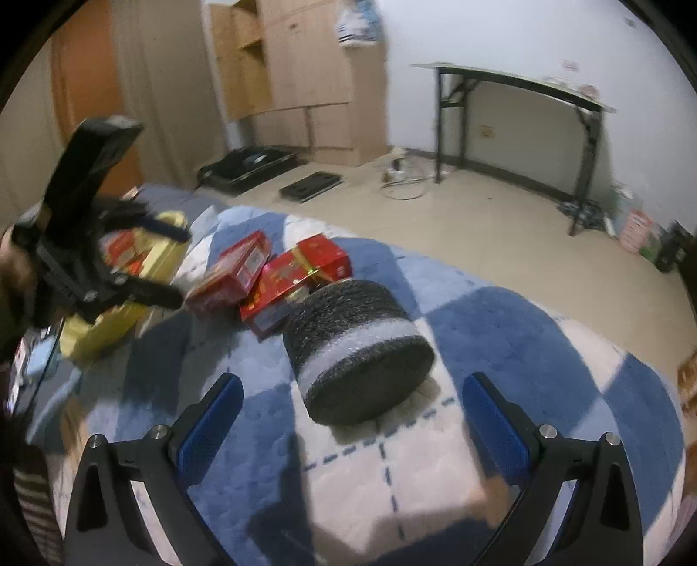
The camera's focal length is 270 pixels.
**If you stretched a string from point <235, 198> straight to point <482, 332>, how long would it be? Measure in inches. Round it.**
71 inches

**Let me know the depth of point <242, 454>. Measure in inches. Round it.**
6 inches

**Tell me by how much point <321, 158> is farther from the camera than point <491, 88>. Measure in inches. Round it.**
27 inches

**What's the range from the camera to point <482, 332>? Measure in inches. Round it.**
7 inches

